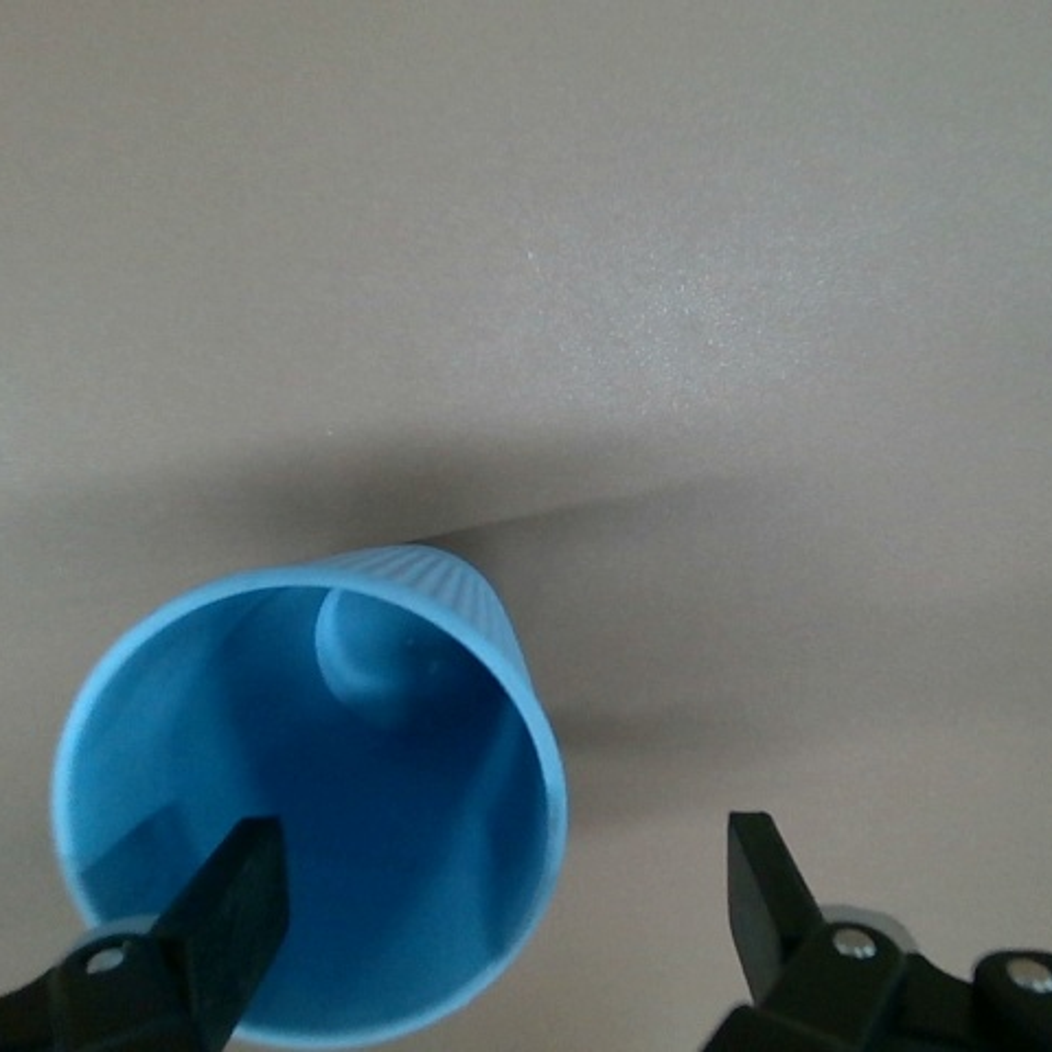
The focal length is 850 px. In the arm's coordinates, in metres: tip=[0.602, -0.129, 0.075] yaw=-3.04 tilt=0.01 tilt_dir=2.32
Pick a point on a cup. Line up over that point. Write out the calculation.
Cup: at (296, 765)
Going straight down, the gripper lands at: (506, 838)
Gap right in the image ≈ -0.055 m
Gap up in the image ≈ -0.004 m
Image right, in the arm's axes = (cos(yaw), sin(yaw)) = (cos(-3.04), sin(-3.04)) = (-0.995, -0.101)
Image up, in the arm's axes = (-sin(yaw), cos(yaw)) = (0.101, -0.995)
Move = gap right × image right + gap up × image up = -0.055 × (-0.995, -0.101) + (-0.004) × (0.101, -0.995) = (0.054, 0.010) m
New position = tip + move = (0.602, -0.129) + (0.054, 0.010) = (0.656, -0.119) m
Distance to move = √(0.054² + 0.010²) = 0.055 m
Lined up already (within 0.02 m)? 0.055 ≥ 0.02, so no
